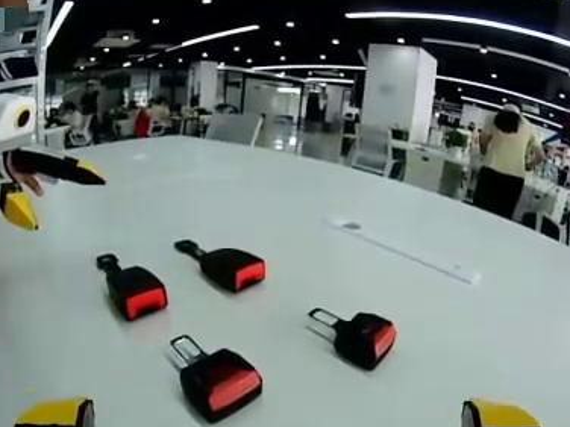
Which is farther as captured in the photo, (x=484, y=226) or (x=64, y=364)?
(x=484, y=226)

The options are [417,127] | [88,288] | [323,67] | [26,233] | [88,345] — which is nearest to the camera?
[88,345]

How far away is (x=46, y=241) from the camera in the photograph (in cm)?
44.2

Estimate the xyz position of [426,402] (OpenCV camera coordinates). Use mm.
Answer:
(127, 157, 224)

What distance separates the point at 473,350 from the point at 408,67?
5060 mm

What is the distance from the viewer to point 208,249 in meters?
0.467

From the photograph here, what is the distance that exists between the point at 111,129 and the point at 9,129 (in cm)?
554.5

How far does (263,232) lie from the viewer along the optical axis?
55.2 centimetres

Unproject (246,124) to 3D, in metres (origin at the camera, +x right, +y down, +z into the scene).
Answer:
(-0.199, -0.479, 1.672)

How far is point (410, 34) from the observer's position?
4.496 metres

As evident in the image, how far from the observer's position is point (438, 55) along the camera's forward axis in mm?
4865

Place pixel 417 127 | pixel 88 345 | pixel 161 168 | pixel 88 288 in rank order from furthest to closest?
pixel 417 127
pixel 161 168
pixel 88 288
pixel 88 345

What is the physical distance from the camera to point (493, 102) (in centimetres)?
538.2

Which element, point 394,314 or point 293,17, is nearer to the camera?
point 394,314

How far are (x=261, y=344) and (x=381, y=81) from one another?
17.136ft

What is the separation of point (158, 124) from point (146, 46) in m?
2.602

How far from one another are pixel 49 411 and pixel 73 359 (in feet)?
0.637

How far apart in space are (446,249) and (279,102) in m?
6.379

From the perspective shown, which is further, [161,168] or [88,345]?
[161,168]

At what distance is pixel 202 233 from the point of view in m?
0.519

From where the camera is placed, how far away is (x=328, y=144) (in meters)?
5.286

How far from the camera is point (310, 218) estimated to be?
25.44 inches

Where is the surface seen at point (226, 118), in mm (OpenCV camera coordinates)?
(-329, -561, 1807)
